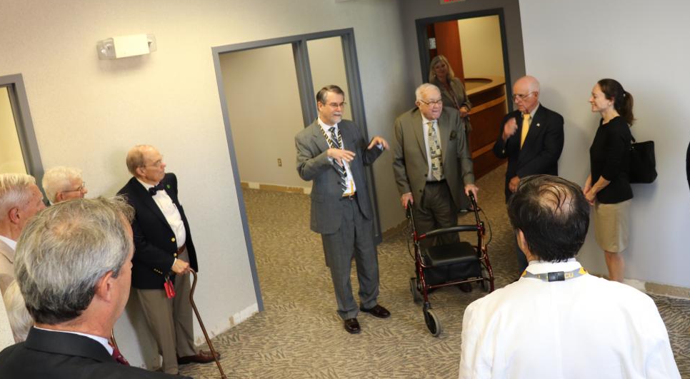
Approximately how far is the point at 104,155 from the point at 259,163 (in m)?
5.78

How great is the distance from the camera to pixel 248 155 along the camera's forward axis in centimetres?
1036

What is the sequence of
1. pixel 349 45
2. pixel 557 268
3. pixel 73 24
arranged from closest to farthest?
pixel 557 268
pixel 73 24
pixel 349 45

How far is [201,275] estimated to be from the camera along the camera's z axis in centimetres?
510

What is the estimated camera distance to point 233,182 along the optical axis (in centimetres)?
536

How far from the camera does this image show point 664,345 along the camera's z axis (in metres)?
1.84

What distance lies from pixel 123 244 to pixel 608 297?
1312 mm

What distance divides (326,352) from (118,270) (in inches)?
130

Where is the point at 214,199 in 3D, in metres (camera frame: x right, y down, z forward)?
(-1.02, 0.08, 5.19)

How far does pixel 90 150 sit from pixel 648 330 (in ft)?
11.9

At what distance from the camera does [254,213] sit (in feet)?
29.3

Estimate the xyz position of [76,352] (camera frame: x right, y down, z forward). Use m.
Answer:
(-0.61, 0.37, 1.52)

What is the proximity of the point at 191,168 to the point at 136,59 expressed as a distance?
888 millimetres

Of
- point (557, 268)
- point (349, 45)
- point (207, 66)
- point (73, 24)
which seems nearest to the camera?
point (557, 268)

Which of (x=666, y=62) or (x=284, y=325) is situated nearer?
(x=666, y=62)

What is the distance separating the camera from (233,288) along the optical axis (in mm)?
5375

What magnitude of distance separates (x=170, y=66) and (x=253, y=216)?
4.13 m

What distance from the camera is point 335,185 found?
483cm

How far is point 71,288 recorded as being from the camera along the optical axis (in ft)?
5.04

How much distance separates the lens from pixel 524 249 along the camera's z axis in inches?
79.0

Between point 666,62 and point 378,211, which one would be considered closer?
point 666,62

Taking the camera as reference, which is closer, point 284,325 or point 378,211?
point 284,325

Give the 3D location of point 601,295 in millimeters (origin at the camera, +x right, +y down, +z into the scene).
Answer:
(721, 297, 1861)
